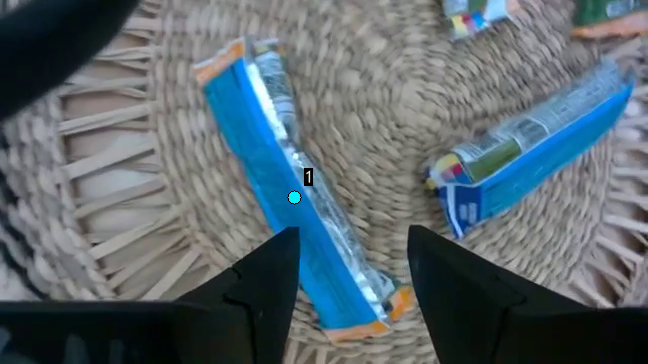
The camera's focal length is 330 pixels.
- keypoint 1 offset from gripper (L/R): 2 cm left.
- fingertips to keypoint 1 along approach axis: 3 cm.
